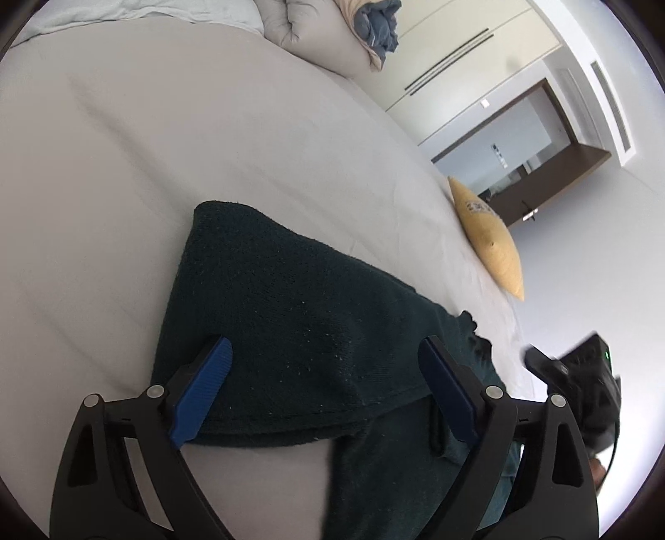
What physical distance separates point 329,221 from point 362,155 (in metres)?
0.236

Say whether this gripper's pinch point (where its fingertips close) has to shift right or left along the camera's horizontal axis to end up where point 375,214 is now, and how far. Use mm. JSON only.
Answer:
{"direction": "right", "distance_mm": 61}

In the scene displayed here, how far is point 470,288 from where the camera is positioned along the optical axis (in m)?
0.479

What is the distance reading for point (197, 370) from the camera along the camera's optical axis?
0.080 meters

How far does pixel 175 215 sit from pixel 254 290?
0.206 ft

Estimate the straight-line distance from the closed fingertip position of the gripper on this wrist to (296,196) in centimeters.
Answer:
13.0

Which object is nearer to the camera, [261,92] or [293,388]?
[293,388]

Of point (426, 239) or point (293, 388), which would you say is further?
point (426, 239)

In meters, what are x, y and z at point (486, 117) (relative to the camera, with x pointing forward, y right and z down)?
(2.091, 1.792, -1.669)

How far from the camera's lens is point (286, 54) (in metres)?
0.547

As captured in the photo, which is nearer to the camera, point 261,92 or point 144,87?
point 144,87

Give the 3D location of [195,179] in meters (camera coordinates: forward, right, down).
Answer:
(0.148, -0.085, -0.058)

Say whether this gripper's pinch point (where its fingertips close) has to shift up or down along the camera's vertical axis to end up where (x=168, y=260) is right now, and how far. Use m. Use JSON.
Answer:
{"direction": "up", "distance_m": 0.038}

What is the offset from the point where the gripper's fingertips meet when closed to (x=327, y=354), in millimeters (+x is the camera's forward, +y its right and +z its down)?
(7, 2, 13)

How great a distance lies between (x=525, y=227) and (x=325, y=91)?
2681mm

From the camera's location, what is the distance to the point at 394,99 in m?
1.822

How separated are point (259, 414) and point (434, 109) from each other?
241.3cm

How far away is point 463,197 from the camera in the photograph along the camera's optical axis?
80.0 centimetres

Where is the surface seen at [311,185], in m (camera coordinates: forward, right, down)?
(0.242, -0.013, -0.080)

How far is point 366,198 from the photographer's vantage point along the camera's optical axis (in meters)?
0.316

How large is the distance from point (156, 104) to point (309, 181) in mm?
167

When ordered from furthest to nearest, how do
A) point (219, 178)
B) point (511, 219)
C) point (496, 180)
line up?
point (496, 180), point (511, 219), point (219, 178)

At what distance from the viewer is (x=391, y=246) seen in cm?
29.3

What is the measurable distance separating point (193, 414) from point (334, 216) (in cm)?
20.5

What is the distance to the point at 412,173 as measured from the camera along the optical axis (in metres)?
0.624

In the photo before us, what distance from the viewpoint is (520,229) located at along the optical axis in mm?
2180

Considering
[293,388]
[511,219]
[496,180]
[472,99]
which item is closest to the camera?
[293,388]
